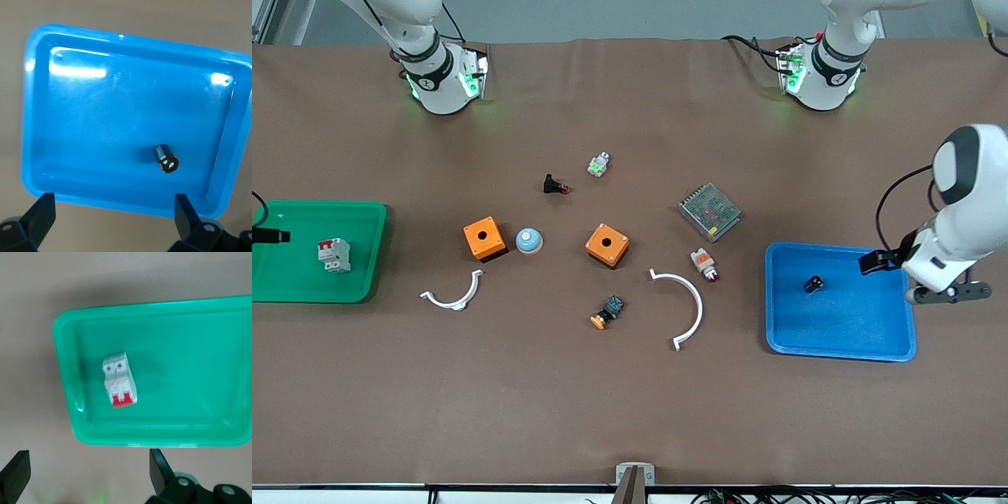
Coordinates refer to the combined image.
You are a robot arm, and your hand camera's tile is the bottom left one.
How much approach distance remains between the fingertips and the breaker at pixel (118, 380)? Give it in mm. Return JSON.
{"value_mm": 138}

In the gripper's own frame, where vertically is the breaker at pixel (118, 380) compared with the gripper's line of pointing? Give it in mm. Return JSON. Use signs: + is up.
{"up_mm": 41}

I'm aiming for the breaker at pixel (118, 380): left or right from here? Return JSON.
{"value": "right"}

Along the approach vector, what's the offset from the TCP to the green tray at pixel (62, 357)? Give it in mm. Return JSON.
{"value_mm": 177}

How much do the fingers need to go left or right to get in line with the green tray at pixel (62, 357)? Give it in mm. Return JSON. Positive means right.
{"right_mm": -53}

